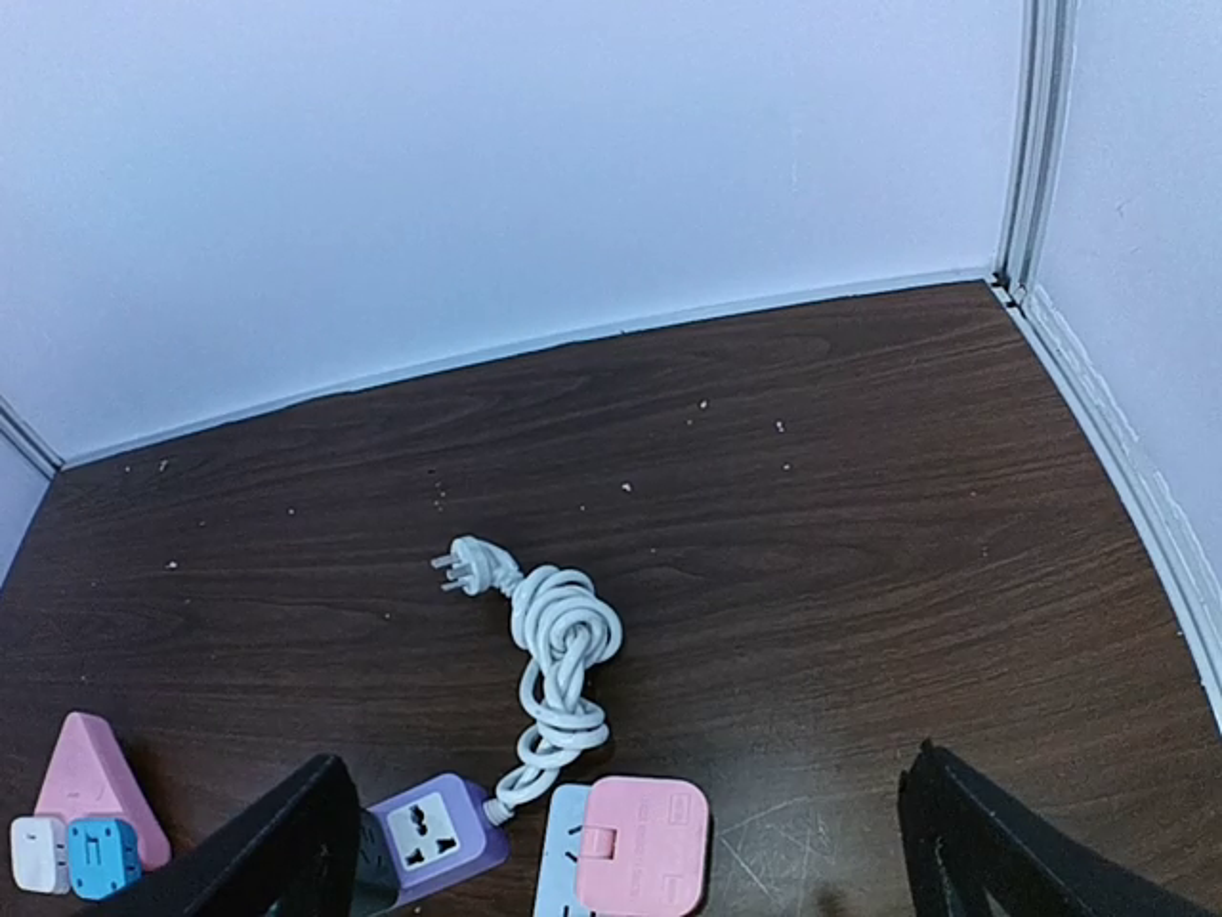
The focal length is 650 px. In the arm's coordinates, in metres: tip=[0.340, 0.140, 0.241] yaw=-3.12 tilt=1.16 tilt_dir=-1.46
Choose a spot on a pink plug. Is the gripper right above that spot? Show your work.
Pink plug: at (646, 826)
Spot straight below the gripper: (738, 883)
Gap right in the picture ~ -0.035 m
Gap up in the picture ~ 0.027 m
Picture right, in the arm's axes = (cos(yaw), sin(yaw)) = (cos(-3.12), sin(-3.12)) = (-1.000, -0.022)
Picture up, in the arm's axes = (-sin(yaw), cos(yaw)) = (0.022, -1.000)
Move = gap right * picture right + gap up * picture up = -0.035 * (-1.000, -0.022) + 0.027 * (0.022, -1.000) = (0.036, -0.026) m
Goal = tip + move = (0.340, 0.140) + (0.036, -0.026) = (0.376, 0.114) m
Distance to move = sqrt(0.036**2 + (-0.026)**2) = 0.044 m
Lined up (within 0.02 m)? 0.044 >= 0.02, so no
